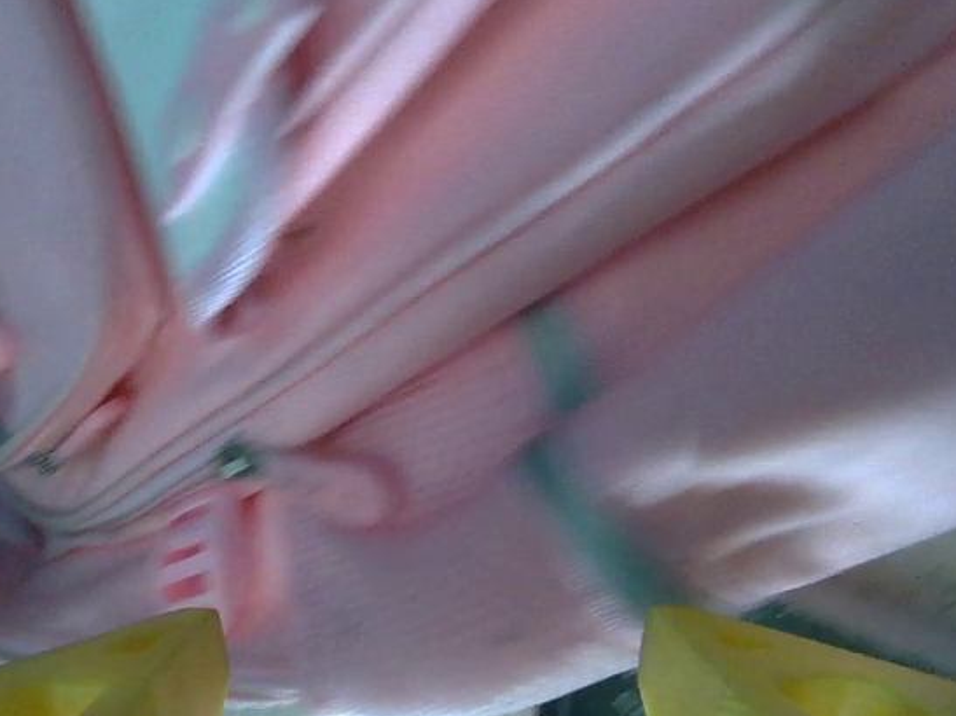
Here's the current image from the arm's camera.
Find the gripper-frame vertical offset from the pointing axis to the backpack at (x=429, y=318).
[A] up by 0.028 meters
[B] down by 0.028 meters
[A] up by 0.028 meters
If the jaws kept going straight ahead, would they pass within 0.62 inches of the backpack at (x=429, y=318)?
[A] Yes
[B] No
[B] No
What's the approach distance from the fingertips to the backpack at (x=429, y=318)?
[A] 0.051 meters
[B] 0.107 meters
[A] 0.051 meters
